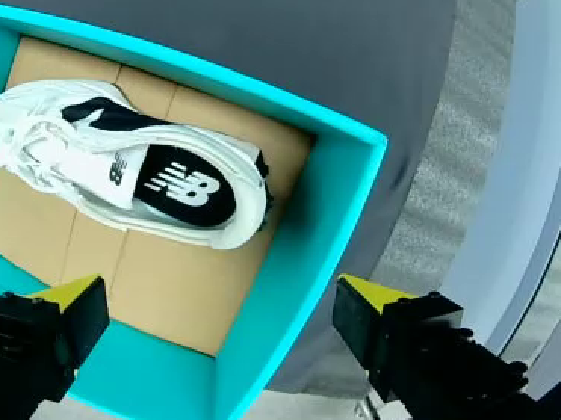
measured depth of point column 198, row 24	27.1 cm.
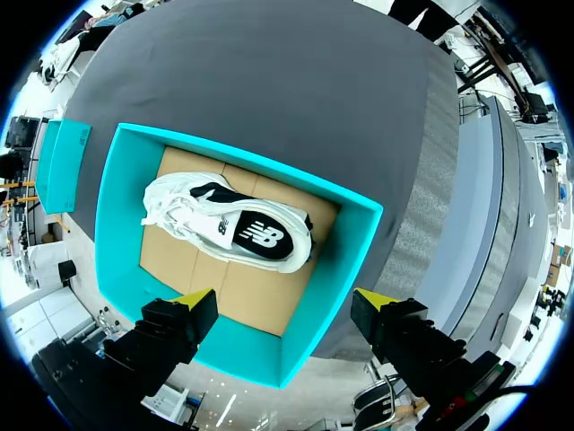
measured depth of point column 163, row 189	24.9 cm.
